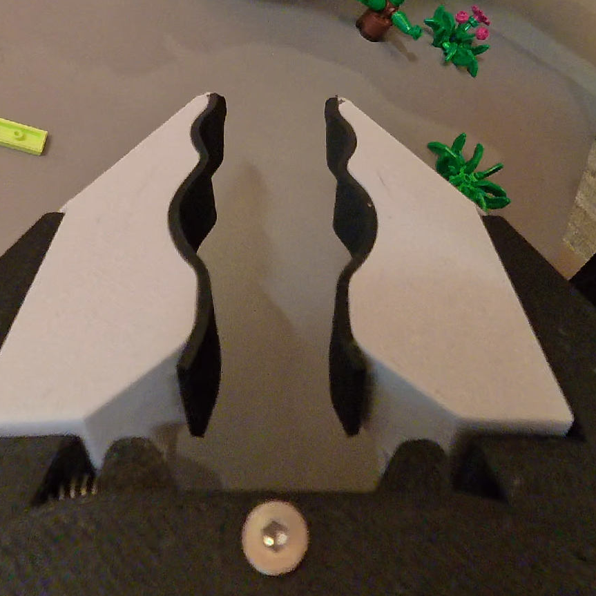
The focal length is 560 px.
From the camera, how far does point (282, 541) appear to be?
0.060m

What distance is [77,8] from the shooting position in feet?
0.605

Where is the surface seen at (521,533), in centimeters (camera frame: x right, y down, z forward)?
(2.0, 2.0, 5.8)

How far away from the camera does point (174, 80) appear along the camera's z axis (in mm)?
198

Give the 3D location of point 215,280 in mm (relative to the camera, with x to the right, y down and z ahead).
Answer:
(-26, -8, 181)

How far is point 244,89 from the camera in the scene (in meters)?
0.215

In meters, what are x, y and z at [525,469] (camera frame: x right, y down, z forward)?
(0.024, 0.017, 0.066)

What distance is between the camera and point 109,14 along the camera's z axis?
0.627 feet

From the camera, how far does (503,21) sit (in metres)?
0.371

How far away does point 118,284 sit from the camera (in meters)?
0.082

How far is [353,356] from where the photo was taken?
0.080 m

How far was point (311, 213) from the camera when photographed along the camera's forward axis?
0.695ft
